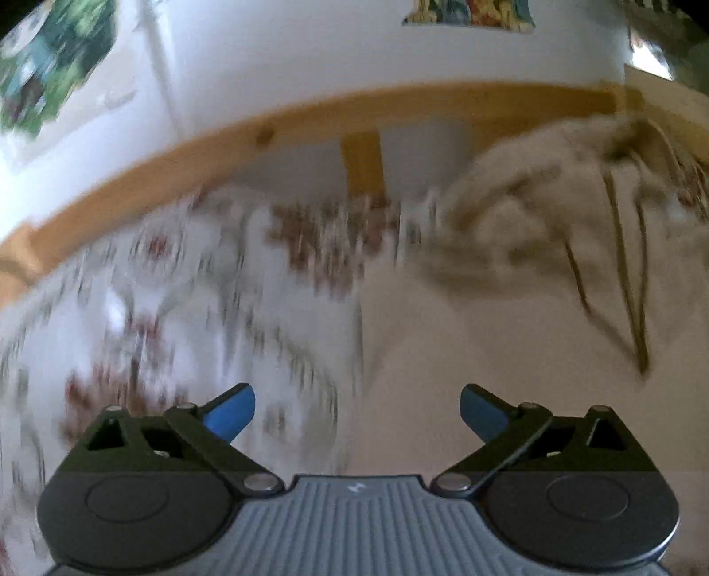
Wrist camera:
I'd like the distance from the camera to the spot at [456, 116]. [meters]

The camera is 0.360 m from the spot at [456, 116].

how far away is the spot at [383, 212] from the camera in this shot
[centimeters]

I'd say 36.7 cm.

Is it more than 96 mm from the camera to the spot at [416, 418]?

Yes

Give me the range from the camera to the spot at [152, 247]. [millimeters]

The spot at [152, 247] sits about 279 mm away.

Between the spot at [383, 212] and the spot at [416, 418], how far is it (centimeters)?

Straight line: 23.6 cm.

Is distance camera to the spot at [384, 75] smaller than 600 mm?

Yes

